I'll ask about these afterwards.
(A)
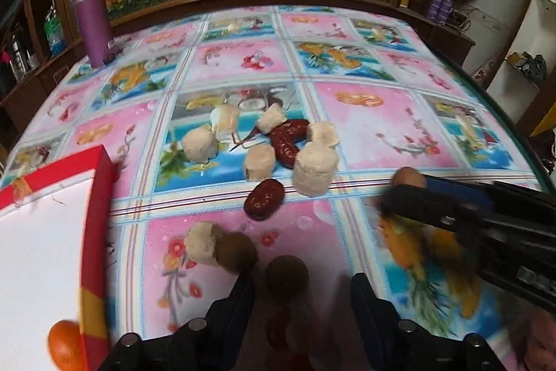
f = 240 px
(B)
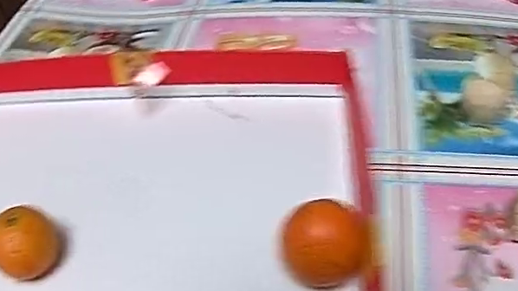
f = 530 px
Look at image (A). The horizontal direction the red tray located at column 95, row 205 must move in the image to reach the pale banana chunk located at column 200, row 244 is right.
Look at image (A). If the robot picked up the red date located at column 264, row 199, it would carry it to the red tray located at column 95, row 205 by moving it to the left in the frame.
